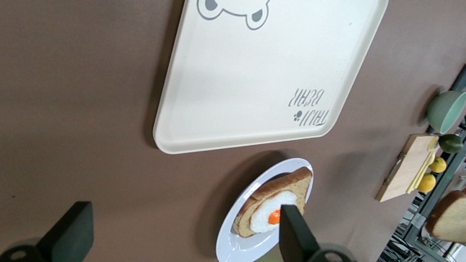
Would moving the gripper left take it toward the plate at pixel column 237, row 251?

no

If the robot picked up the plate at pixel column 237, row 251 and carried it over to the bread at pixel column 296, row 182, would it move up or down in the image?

up

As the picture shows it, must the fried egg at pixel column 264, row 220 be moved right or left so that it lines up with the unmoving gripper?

left

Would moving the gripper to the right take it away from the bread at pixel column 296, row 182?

no

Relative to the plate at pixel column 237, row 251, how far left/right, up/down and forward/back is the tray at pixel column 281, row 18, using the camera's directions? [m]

right 0.039, up 0.356, back 0.143

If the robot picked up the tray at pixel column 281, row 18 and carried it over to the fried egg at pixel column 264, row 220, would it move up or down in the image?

down

